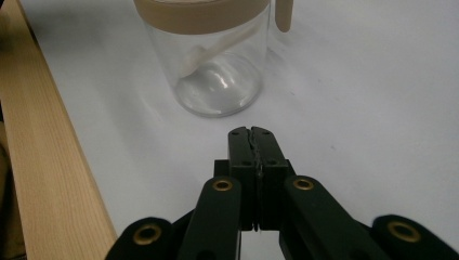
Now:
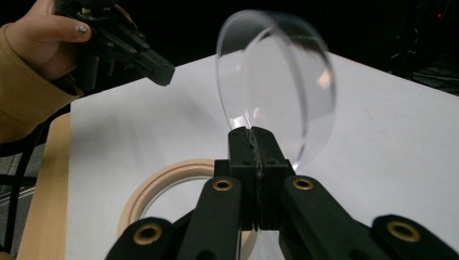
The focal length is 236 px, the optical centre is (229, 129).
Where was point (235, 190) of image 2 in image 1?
on the gripper
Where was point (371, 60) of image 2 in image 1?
out of view
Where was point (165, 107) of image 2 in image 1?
out of view
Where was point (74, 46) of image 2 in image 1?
out of view
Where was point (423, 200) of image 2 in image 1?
[405, 18]
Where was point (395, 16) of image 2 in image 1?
out of view
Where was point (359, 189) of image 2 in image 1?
[350, 14]
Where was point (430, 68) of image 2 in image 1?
out of view
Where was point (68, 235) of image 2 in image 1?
[58, 72]
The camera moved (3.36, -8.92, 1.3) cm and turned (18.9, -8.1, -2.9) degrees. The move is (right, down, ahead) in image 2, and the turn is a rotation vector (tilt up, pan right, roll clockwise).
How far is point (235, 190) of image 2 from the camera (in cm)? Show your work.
Match in image 1: it moves with the camera, so can't triangulate
Depth by eye ≈ 6.8 cm
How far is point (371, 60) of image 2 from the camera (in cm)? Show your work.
Match in image 1: out of view, so can't triangulate
Depth by eye ≈ 142.6 cm
